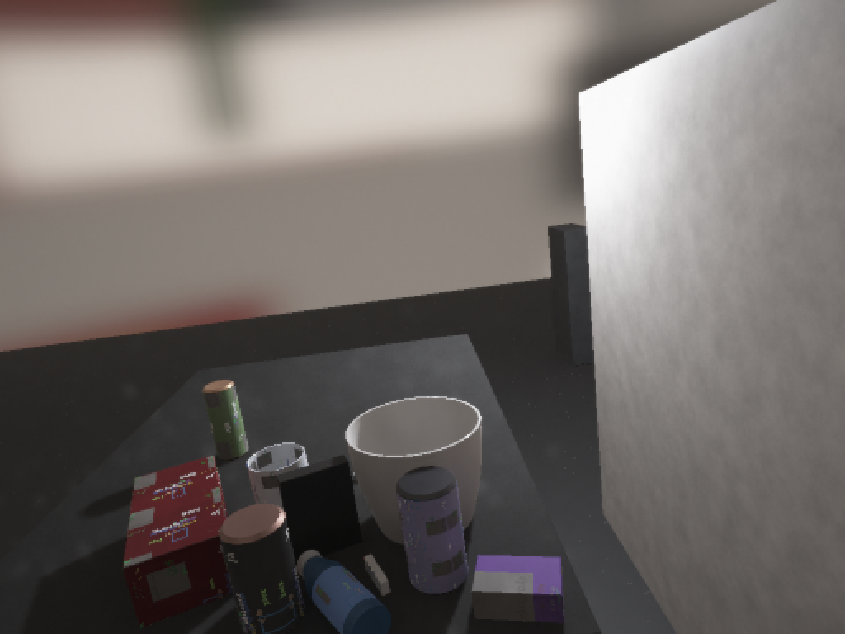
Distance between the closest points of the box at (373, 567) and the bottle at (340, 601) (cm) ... 2
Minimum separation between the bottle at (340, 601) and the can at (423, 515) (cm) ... 5
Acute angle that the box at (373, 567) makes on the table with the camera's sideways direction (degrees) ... 64
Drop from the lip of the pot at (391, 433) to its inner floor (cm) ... 13
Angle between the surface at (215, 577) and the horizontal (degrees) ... 90
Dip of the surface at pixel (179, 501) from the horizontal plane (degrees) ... 0
